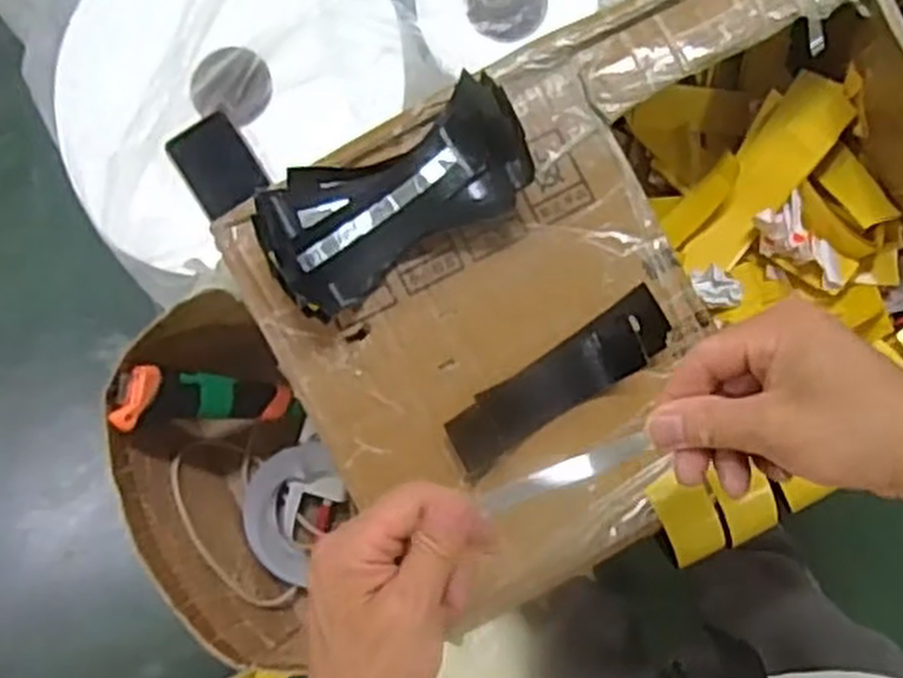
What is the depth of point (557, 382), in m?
0.549
